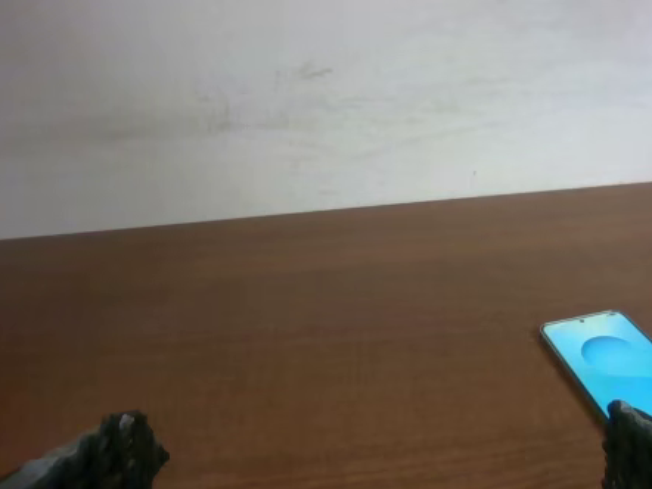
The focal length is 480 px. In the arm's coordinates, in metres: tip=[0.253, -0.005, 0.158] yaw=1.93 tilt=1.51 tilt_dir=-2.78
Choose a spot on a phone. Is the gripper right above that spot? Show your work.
Phone: pixel (617, 363)
Where the gripper would land: below the image
Error right in the image ≈ 0.153 m
Error up in the image ≈ 0.194 m
Image right, in the arm's axes = (cos(yaw), sin(yaw)) = (cos(1.93), sin(1.93)) = (-0.352, 0.936)
Image up, in the arm's axes = (-sin(yaw), cos(yaw)) = (-0.936, -0.352)
Move = error right * image right + error up * image up = 0.153 * (-0.352, 0.936) + 0.194 * (-0.936, -0.352) = (-0.235, 0.075) m
New position = tip + move = (0.253, -0.005) + (-0.235, 0.075) = (0.018, 0.070) m
Length of the move = sqrt((-0.235)^2 + 0.075^2) = 0.247 m
Lined up (within 0.02 m)? 0.247 >= 0.02, so no
